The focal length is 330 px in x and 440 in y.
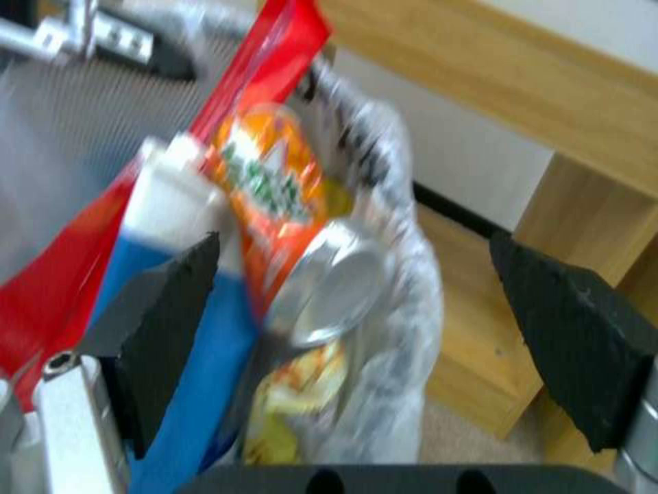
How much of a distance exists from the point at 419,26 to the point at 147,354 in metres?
0.42

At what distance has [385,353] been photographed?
142 millimetres

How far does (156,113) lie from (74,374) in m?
0.15

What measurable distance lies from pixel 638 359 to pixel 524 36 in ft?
1.31

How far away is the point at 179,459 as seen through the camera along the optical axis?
0.459 ft

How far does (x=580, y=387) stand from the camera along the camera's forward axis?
0.08 m

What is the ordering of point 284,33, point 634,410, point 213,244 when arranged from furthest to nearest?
point 284,33, point 213,244, point 634,410

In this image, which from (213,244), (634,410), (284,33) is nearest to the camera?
(634,410)

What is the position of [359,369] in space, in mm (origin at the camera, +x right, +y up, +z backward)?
(13, -39, -142)

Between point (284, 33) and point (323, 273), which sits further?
point (284, 33)

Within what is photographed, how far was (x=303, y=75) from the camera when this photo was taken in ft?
0.63

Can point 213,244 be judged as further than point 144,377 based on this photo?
Yes

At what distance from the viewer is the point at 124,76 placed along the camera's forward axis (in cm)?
17.9

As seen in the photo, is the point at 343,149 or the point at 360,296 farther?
the point at 343,149

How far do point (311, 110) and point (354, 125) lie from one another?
0.03 meters

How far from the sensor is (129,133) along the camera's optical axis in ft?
0.62

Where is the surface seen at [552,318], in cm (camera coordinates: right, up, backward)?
(6.1, -1.5, -9.0)

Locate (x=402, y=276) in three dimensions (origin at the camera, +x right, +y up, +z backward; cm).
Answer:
(3.3, -1.0, -15.1)

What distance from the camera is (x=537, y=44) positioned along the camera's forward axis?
37.5 centimetres

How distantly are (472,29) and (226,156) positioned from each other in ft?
1.18

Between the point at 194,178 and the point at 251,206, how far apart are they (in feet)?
0.08

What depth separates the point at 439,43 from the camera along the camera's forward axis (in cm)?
40.5

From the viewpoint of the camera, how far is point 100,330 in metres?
0.08
